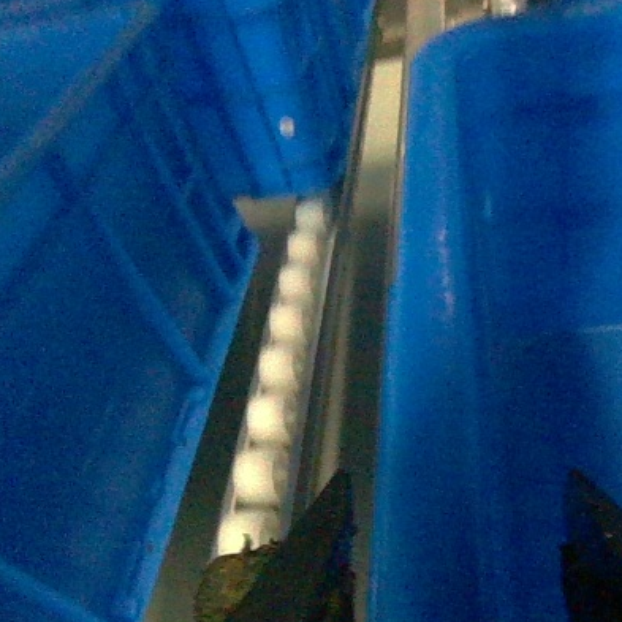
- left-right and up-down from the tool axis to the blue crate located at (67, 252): left by 14.4 cm, down by 2.7 cm
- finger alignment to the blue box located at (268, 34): left by 8.9 cm, up by 4.0 cm
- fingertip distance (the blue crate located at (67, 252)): 22.6 cm
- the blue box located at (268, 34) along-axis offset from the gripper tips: 36.5 cm
